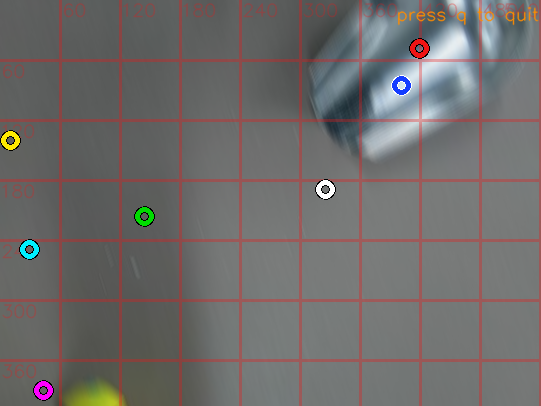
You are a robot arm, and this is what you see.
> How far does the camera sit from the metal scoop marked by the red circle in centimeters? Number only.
37.1
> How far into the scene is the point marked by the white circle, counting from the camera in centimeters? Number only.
40.5
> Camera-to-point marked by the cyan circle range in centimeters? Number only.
40.7
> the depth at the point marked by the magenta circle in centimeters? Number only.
41.4
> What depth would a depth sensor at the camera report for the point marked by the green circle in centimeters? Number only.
40.6
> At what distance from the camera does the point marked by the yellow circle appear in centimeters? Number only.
40.2
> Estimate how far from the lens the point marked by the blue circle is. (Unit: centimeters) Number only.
37.7
